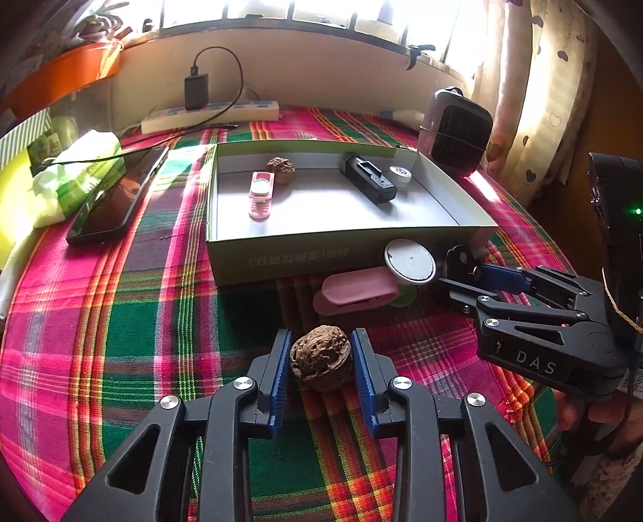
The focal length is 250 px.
Prompt: Which of these is closer to the viewer: the phone at (117, 197) or pixel (185, 354)?
Response: pixel (185, 354)

Prompt: Please determine how far apart the green box at (345, 237) and the pink case at (354, 289) are.
Response: 3.0 centimetres

Prompt: Say which is nearer to the lens: the brown walnut at (321, 357) or the pink case at (354, 289).
Response: the brown walnut

Prompt: If I'm looking through this camera, how far away is the small white round case at (399, 173)?
Response: 24.5 centimetres

Prompt: 30 centimetres: is the green box at (345, 237) farther than that from the camera? (yes/no)
Response: no

Prompt: Could you estimate how far pixel (468, 461) is from the camera?
Response: 4.6 centimetres

Prompt: Which of pixel (465, 360) and pixel (330, 223) is at the front, depth-wise?
Response: pixel (465, 360)

Prompt: distance from camera to pixel (292, 176)?
Response: 21.1 centimetres

